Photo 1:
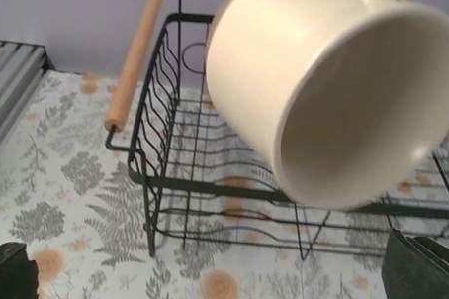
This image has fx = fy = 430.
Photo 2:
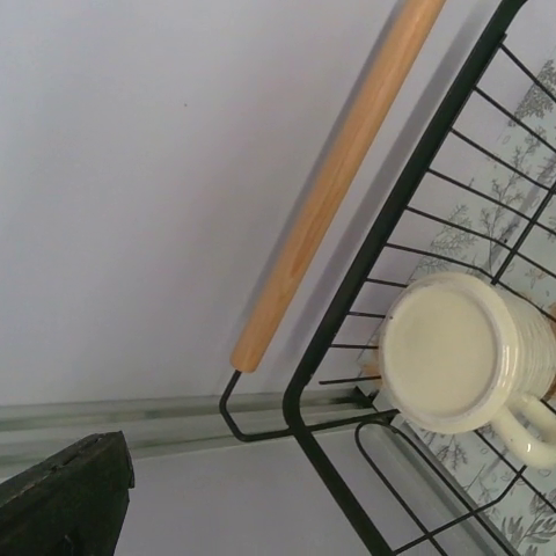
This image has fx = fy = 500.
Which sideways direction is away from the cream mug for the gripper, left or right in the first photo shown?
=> left
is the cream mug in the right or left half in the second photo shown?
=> right
